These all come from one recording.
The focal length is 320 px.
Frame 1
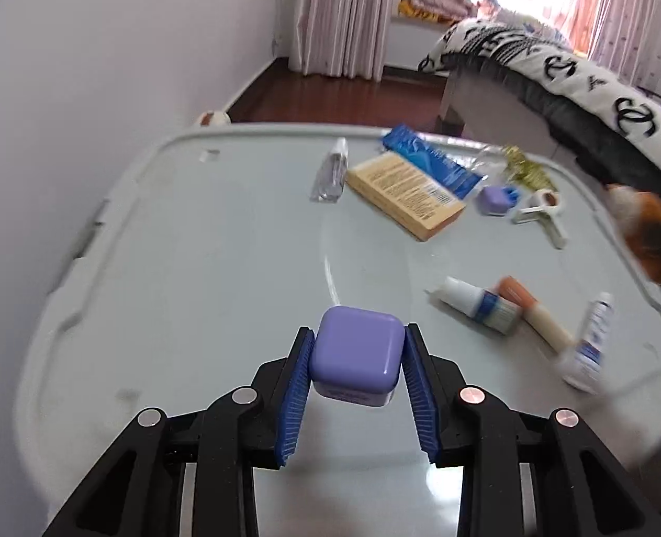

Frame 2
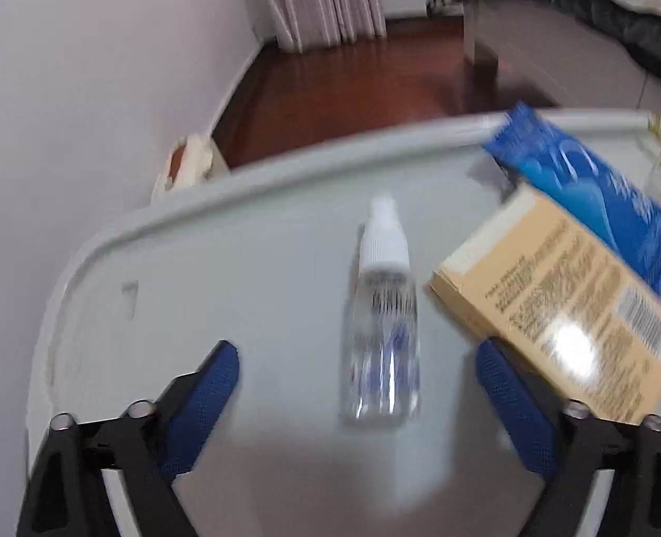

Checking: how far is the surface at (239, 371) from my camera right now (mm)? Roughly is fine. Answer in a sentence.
Its depth is about 125 millimeters.
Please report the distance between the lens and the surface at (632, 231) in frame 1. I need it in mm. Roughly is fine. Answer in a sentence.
The camera is 119 millimeters from the surface at (632, 231) in frame 1.
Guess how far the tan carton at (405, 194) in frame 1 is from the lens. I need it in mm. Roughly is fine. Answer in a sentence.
It's roughly 288 millimeters from the lens.
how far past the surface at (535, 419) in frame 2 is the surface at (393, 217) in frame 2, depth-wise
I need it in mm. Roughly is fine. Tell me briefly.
65 millimeters, approximately.
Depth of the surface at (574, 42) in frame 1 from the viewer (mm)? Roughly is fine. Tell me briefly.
Roughly 1520 millimeters.
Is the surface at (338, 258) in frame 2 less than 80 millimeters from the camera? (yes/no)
no
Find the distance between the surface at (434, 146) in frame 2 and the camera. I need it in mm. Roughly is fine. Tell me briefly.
Looks like 167 millimeters.
